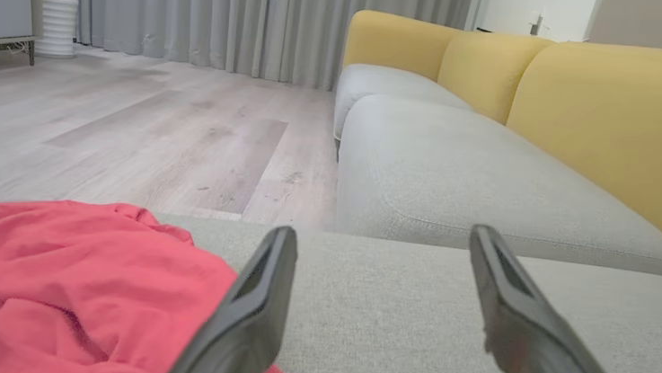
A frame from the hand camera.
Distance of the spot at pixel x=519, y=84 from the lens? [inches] 63.5 inches
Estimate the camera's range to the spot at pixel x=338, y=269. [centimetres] 37.6 centimetres
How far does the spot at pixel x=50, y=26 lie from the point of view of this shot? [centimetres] 280.5 centimetres
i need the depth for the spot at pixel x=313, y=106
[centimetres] 290.0 centimetres
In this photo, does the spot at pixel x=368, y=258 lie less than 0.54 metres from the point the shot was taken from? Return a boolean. true
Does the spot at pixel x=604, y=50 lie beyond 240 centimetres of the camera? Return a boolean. false
